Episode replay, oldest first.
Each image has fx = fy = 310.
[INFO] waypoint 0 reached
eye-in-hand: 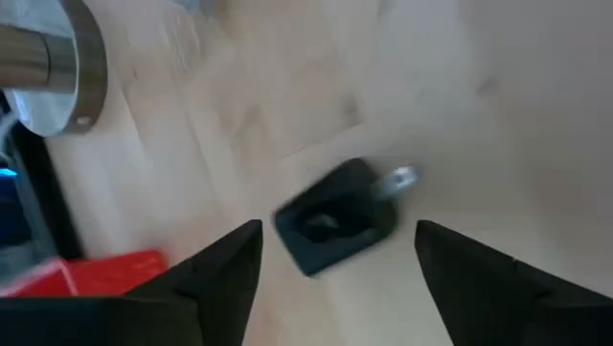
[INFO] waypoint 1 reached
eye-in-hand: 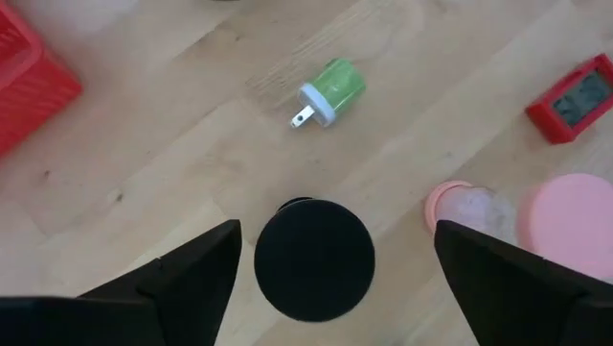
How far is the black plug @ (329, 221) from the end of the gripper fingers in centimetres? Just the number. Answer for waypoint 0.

0.7

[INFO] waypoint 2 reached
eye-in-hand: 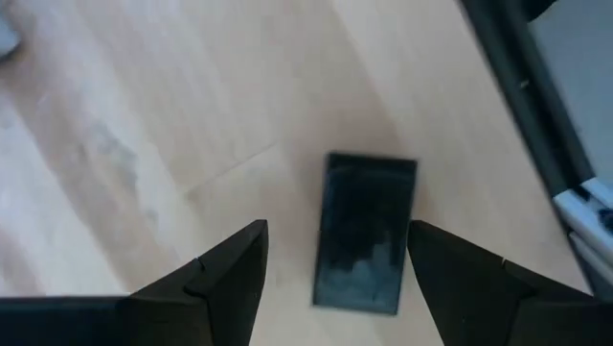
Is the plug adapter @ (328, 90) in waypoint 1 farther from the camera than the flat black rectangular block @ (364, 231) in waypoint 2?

yes

